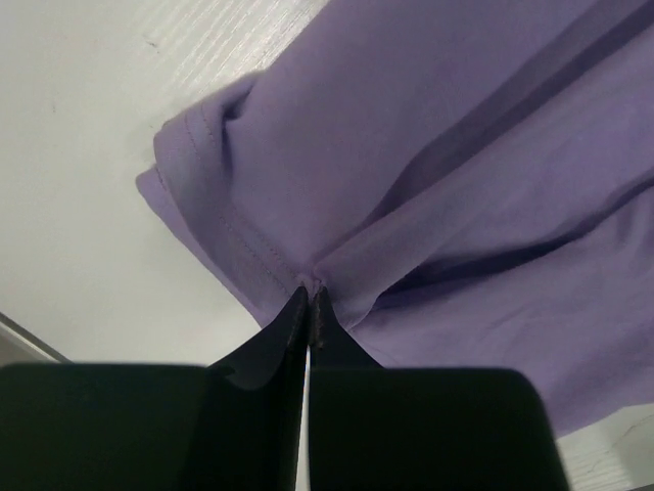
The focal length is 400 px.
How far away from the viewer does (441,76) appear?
0.431 ft

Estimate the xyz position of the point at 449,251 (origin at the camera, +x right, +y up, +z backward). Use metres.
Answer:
(0.049, -0.001, -0.162)

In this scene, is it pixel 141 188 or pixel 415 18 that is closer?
pixel 415 18

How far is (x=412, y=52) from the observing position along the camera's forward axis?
0.128m

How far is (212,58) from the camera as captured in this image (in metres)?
0.138

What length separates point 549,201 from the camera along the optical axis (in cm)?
15.1

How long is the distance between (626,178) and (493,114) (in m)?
0.057

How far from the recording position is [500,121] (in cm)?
13.8

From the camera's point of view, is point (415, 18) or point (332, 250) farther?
point (332, 250)

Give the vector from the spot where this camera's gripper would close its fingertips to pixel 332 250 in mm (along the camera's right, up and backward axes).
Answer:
(8, 16, -15)

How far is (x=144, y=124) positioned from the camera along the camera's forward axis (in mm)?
153

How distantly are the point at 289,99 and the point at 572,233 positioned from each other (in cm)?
11.9

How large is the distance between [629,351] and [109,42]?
0.250m

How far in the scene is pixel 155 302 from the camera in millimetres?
198

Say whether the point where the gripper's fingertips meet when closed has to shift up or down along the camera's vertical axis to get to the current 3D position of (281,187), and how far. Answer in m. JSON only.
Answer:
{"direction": "up", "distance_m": 0.040}

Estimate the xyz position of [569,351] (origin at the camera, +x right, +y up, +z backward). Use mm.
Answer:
(113, -47, -185)

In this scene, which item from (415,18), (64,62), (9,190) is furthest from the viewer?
(9,190)

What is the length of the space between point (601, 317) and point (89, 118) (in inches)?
8.97

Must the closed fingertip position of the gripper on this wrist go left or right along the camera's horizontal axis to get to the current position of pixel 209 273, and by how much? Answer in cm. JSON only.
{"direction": "left", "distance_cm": 4.8}

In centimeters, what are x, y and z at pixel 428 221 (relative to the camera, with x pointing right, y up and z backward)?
(3.8, 1.0, -15.1)

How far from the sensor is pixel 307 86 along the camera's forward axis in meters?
0.136

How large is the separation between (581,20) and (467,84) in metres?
0.036

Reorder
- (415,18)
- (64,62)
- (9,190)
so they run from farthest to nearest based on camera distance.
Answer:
(9,190), (64,62), (415,18)

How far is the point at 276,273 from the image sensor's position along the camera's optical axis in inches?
6.70

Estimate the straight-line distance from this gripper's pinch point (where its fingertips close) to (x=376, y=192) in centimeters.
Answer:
4.6

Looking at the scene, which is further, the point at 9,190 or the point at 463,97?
the point at 9,190
